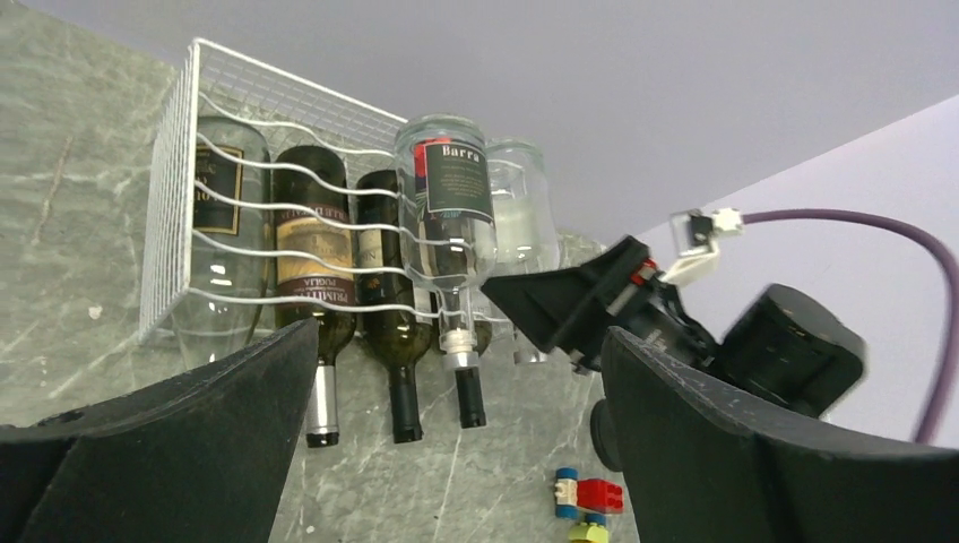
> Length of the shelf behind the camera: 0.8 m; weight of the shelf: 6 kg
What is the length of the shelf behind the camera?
The shelf behind the camera is 0.8 m long.
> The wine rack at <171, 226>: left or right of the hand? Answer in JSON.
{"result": "left"}
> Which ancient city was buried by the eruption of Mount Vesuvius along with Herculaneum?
Pompeii
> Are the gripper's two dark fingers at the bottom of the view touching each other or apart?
Apart
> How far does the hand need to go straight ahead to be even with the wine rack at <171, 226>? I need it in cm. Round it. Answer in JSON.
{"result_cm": 16}
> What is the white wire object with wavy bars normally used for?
Holding or storing items
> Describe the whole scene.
A white wire rack holding several glass bottles sits on a grey marbled surface, with a plain grey area behind it. Two dark gripper fingers reach in from the lower edge, and another black robotic device with a purple cable is on the right. A few small colourful toy pieces lie near the bottom.
